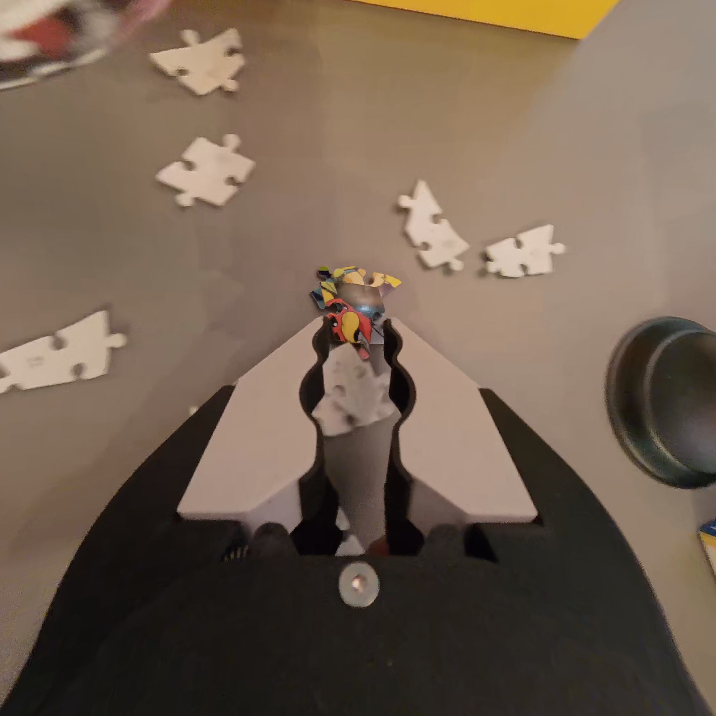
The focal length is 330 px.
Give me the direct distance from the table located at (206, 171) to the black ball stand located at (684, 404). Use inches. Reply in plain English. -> The distance is about 10.1 inches.
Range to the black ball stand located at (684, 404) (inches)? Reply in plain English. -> I'd say 6.6 inches.
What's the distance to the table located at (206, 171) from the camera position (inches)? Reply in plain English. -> Depth: 6.0 inches.
